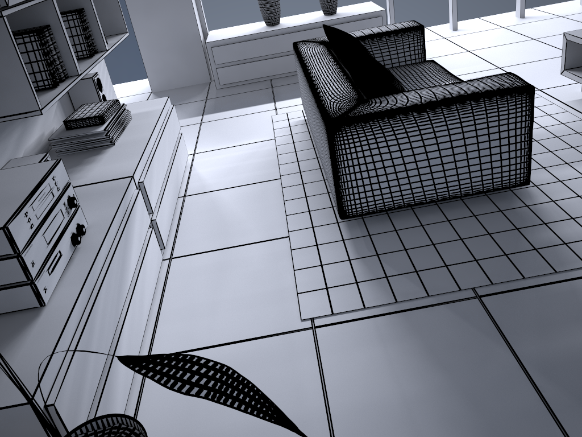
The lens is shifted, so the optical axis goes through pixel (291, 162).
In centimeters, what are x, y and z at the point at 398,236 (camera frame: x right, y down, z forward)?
(47, 33, 220)

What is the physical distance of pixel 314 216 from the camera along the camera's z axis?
2.46m

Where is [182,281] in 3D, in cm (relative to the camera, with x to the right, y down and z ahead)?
(-47, 51, 217)

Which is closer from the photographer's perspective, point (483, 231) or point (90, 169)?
point (483, 231)

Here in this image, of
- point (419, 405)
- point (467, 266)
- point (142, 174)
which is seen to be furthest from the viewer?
point (142, 174)

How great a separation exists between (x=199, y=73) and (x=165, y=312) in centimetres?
336

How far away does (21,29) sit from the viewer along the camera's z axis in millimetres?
2366

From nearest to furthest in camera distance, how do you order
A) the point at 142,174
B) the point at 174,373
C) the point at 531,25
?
the point at 174,373, the point at 142,174, the point at 531,25

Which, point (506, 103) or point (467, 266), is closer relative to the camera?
point (467, 266)

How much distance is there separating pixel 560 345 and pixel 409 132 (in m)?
0.95

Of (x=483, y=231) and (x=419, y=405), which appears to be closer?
(x=419, y=405)

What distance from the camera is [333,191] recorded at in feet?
7.48

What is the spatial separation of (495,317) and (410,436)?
539 millimetres

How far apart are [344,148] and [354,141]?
0.05 metres

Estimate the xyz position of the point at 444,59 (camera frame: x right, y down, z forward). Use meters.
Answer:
(1.36, -0.91, 4.43)

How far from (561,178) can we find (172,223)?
1.95 metres

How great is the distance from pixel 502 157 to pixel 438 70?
44.6 inches

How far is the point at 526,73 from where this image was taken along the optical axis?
3.77 metres

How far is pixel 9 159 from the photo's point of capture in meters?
2.23

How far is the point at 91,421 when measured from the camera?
1063mm

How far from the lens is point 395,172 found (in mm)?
2185

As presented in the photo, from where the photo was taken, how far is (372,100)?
7.24 ft

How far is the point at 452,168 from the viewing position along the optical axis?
220 cm
